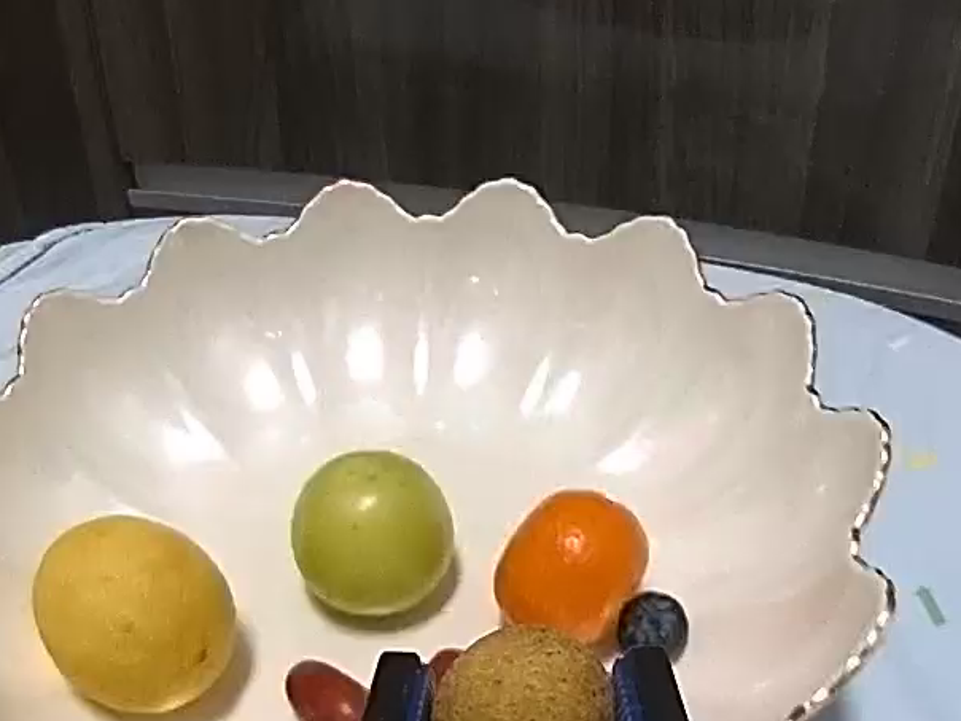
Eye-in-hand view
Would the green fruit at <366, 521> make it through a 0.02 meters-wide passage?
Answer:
No
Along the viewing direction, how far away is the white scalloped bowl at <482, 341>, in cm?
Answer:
35.9 centimeters
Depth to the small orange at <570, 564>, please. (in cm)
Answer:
25.8 centimeters
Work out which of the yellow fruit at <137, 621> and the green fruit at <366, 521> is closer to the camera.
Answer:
The yellow fruit
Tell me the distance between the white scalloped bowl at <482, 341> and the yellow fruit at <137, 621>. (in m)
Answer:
0.172 meters
